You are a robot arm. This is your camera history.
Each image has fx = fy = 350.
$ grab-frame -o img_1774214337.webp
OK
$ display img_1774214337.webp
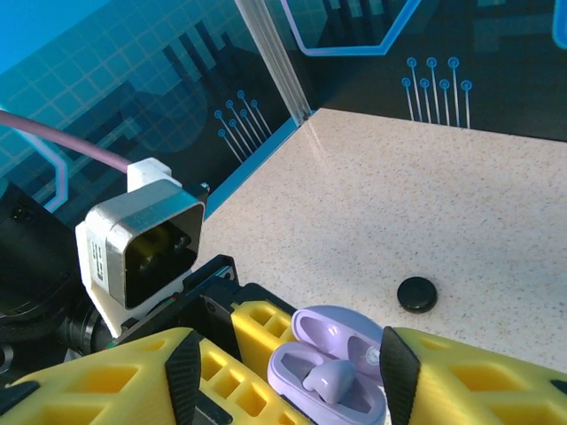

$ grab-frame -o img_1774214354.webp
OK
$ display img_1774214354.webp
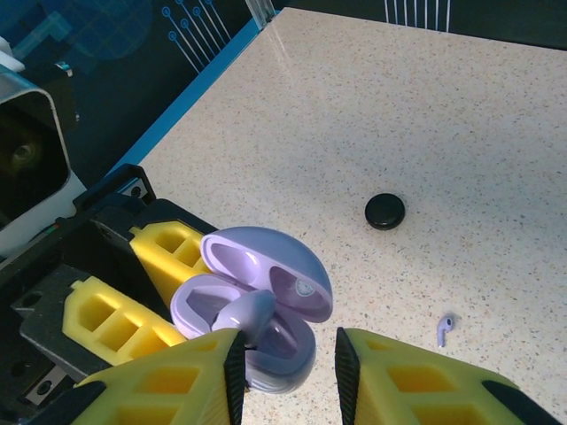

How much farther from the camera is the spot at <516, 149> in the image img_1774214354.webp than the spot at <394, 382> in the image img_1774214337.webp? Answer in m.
0.340 m
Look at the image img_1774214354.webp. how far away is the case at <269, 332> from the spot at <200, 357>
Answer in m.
about 0.034 m
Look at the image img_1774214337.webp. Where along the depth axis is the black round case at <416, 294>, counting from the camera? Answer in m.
about 0.435 m
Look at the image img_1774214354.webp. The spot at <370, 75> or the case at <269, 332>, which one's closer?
the case at <269, 332>
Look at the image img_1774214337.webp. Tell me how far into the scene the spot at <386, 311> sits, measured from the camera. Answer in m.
about 0.455 m
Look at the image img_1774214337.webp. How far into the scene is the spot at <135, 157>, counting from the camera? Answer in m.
about 0.700 m
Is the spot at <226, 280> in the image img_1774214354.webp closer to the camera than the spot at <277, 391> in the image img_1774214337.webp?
yes
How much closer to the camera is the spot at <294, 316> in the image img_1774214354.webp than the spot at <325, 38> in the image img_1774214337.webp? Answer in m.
0.589 m
